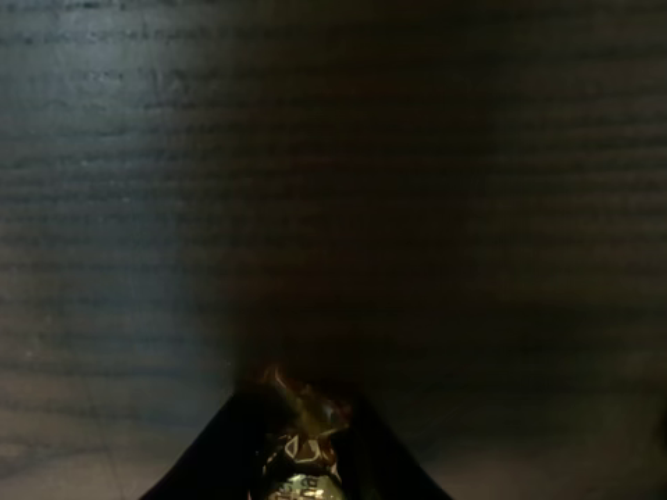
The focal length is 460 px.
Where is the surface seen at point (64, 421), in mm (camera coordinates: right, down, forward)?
(-57, 36, 92)

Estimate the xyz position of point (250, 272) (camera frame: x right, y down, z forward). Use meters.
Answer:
(-0.015, 0.004, 0.081)

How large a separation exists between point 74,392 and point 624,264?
0.356 ft

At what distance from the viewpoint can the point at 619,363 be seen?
3.66 inches

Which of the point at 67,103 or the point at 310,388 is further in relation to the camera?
the point at 310,388

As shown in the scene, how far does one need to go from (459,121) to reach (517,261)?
0.091 ft

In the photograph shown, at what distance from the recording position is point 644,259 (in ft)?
0.277

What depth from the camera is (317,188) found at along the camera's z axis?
0.075 meters

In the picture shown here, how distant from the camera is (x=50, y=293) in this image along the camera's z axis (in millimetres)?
80

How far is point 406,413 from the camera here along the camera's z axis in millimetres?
96

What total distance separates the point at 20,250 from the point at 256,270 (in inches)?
1.64

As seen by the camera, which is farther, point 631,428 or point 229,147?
point 631,428

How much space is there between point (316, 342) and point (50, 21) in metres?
0.068

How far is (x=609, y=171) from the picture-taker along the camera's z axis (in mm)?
77

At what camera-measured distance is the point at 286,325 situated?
0.285ft

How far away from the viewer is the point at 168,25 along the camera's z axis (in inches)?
2.54

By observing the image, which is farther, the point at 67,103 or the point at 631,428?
the point at 631,428
